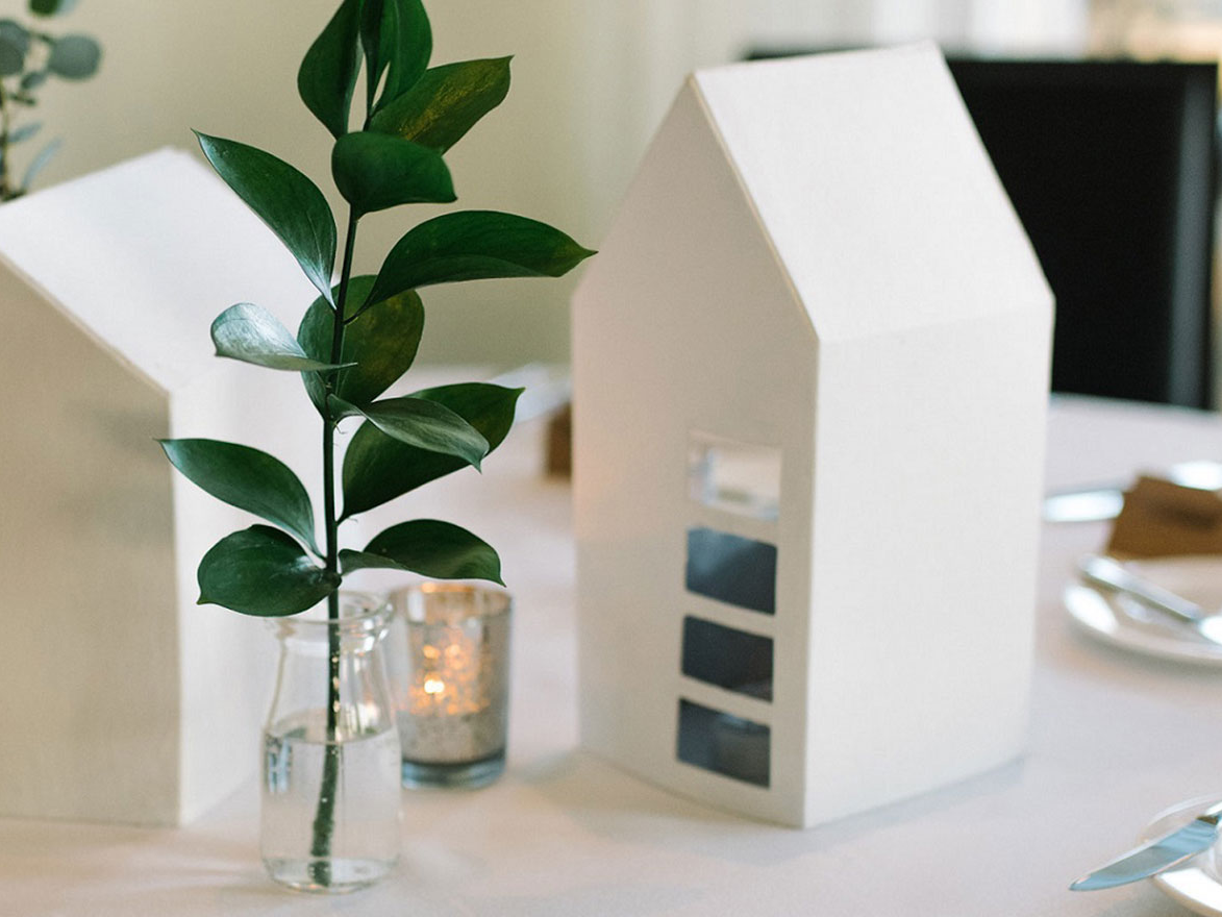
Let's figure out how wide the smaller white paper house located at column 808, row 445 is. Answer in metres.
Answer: 0.167
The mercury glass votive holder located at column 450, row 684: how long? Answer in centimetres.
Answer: 7.4
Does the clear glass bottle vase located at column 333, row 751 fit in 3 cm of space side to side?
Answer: No.
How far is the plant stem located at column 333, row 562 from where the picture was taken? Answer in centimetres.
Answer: 87.3
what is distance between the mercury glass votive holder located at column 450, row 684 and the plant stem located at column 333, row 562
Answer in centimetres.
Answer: 11.2
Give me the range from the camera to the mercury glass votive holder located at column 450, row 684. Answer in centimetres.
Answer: 96.9
